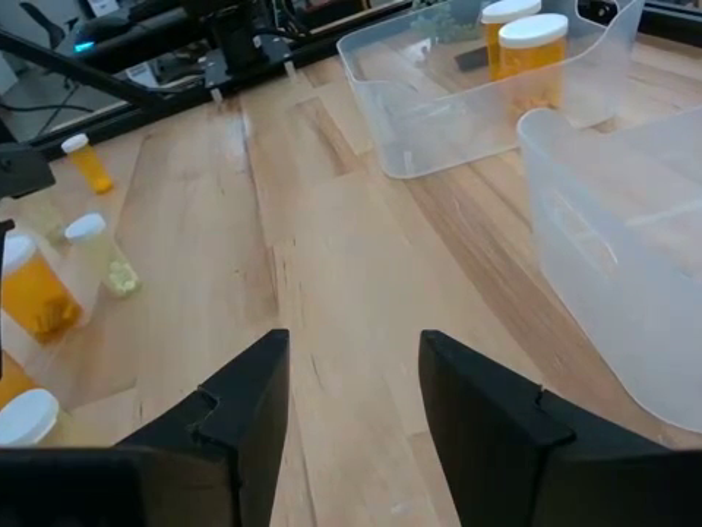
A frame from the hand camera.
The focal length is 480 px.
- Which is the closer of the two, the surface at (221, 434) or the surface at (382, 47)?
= surface at (221, 434)
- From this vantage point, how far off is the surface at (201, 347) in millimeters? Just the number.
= 281
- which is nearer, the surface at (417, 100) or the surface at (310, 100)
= surface at (417, 100)
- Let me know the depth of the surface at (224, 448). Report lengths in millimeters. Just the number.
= 56
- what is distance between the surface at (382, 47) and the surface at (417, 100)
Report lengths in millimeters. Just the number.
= 210
